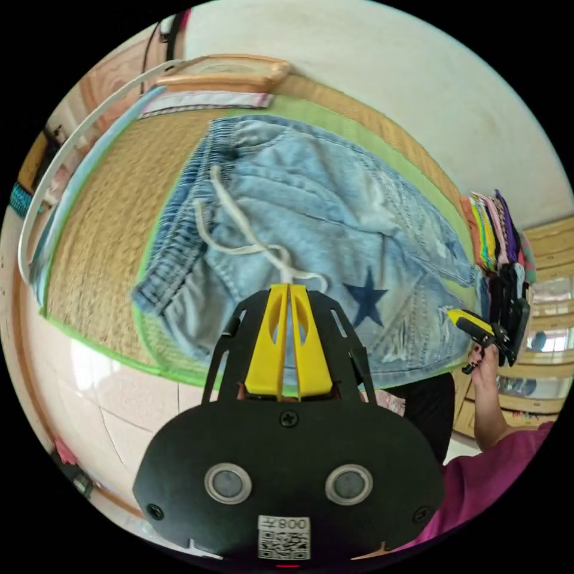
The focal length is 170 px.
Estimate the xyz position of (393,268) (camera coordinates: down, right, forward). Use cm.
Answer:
(-6.7, 28.6, 41.3)

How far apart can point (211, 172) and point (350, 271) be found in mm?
369

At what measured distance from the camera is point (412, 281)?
44.6 cm

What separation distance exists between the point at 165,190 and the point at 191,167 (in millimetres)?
77

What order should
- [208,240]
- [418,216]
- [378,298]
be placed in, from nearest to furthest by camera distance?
[208,240], [378,298], [418,216]

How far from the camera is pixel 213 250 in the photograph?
0.28m

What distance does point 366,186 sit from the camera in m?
0.41

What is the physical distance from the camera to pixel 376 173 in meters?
0.44

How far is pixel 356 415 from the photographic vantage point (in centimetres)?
4.7

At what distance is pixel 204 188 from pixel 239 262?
0.572 ft

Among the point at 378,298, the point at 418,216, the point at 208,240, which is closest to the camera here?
the point at 208,240

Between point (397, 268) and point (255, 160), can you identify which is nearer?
point (255, 160)

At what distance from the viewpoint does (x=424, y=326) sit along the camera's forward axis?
44.4 centimetres

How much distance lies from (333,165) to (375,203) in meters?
0.16

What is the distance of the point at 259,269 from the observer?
0.967 ft

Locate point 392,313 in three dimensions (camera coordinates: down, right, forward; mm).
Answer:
(56, 272, 396)

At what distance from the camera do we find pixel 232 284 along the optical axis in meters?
0.28

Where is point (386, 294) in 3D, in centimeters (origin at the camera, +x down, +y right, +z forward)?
(0.5, 24.9, 39.3)

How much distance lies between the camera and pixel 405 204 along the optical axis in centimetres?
47.2

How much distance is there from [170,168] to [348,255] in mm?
474

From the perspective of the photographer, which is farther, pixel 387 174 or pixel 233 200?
pixel 387 174

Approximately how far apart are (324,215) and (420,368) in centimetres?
55.9

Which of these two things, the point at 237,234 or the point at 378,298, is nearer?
the point at 237,234
